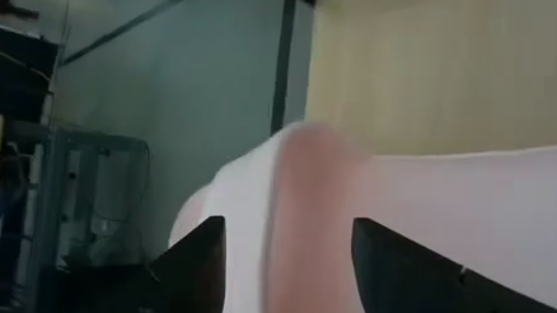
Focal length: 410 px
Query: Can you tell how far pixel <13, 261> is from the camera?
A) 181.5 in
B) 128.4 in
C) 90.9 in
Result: C
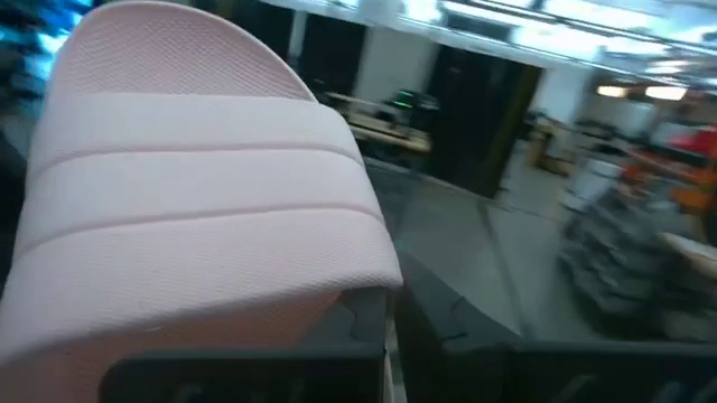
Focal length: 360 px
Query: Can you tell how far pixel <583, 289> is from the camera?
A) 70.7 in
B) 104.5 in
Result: B
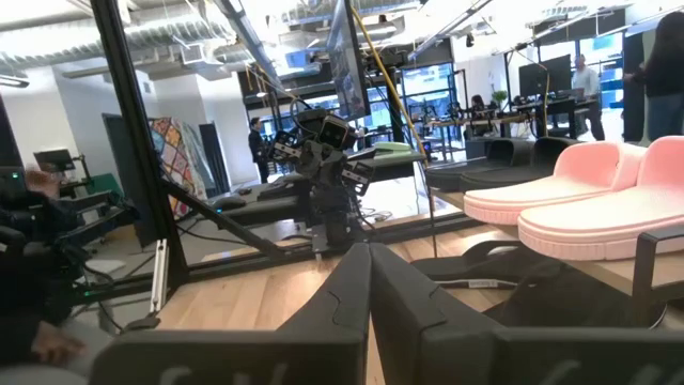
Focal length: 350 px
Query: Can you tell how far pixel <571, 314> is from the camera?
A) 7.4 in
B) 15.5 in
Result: B
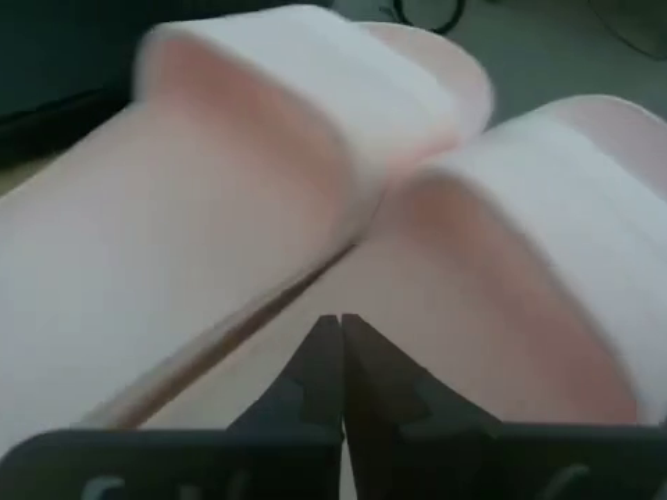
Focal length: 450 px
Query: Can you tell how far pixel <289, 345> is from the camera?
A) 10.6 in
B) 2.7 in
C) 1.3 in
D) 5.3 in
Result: D
